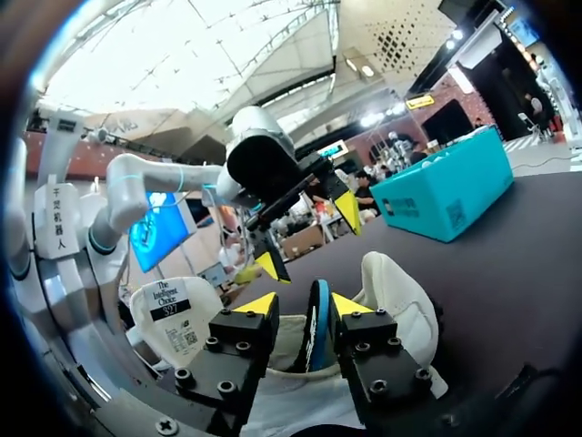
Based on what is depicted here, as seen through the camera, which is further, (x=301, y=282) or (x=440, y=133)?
(x=440, y=133)

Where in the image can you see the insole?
(318, 328)

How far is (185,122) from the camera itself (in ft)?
12.190

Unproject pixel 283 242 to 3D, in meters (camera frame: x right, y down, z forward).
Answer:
(-0.299, 0.270, 2.763)

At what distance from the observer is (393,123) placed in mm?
5083

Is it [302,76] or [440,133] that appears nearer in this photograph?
[440,133]

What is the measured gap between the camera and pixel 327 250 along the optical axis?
74.5 cm

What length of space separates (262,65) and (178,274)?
16.197 ft

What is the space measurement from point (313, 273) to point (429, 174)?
420 mm

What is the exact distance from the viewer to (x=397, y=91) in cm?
448.8

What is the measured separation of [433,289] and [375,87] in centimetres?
658.4

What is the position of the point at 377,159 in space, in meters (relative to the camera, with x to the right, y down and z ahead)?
(2.411, -2.094, 5.695)

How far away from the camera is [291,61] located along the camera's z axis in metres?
3.750

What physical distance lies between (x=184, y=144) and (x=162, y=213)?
436.0 centimetres

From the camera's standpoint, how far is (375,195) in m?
0.589

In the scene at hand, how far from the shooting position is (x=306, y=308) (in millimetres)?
363

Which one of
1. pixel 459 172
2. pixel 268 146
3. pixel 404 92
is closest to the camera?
pixel 268 146

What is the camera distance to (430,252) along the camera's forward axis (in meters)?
0.291
